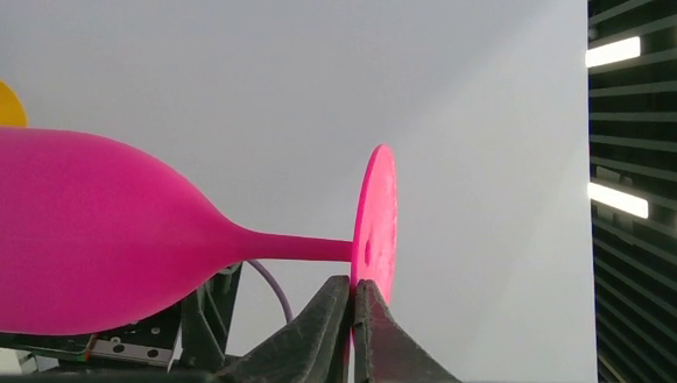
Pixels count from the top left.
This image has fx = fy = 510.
**Question:** Range to point 633,162? Round it.
**Answer:** 281cm

**Question:** What's the length of the vector from point 191,327 to point 651,352? Round it.
**Answer:** 334cm

**Question:** Give an estimate of the distance between point 21,222 and point 633,162. Round it.
**Answer:** 322cm

**Question:** the depth at point 584,235? Round it.
**Answer:** 82cm

